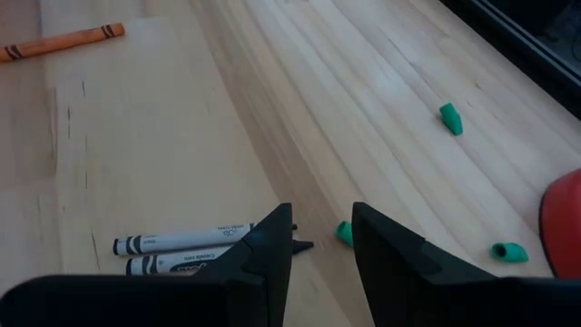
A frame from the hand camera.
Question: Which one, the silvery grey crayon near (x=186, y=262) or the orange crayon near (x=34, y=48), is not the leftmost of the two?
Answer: the silvery grey crayon

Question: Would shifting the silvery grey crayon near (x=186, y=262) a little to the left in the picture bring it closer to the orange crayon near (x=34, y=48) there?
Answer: yes

